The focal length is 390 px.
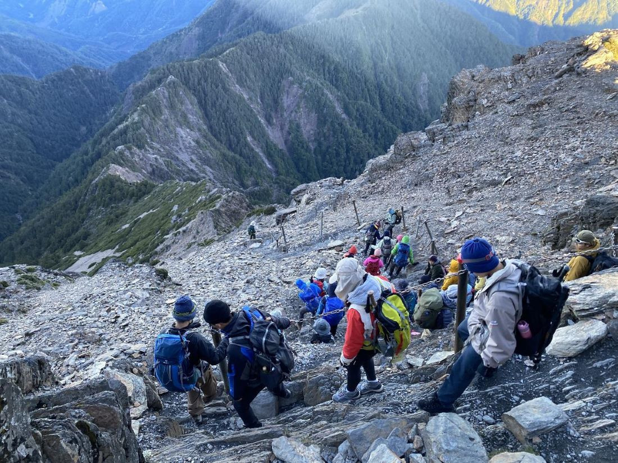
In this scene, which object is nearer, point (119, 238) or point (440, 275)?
point (440, 275)

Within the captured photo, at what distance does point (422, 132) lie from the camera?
37.5m

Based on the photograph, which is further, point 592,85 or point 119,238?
point 119,238

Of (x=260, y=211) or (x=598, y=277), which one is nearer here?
(x=598, y=277)

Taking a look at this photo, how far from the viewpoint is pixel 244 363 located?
16.6 feet

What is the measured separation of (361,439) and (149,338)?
9669 mm

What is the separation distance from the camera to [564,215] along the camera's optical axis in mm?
13250

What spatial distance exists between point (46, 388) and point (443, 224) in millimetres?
16996

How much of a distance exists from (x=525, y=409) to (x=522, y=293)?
1.35 meters

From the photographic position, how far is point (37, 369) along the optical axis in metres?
7.06

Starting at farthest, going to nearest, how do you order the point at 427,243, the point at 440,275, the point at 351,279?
the point at 427,243 > the point at 440,275 > the point at 351,279

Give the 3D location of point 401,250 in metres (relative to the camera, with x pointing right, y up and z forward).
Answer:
(3.36, -0.70, 14.34)

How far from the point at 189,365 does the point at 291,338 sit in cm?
584

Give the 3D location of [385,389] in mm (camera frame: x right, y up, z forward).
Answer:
(1159, -2394, 5957)

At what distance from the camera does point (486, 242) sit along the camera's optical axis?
13.5ft

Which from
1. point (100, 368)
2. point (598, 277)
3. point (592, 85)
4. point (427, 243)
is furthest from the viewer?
point (592, 85)

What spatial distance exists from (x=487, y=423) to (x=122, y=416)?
4269 mm

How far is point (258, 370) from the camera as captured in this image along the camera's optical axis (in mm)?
5094

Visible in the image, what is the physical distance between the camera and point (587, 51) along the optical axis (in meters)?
28.6

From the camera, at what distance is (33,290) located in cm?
2933

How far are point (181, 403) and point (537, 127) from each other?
2641 centimetres

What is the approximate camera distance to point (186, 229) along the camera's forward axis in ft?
163

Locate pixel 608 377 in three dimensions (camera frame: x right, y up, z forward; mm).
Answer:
(3498, -1708, 4609)
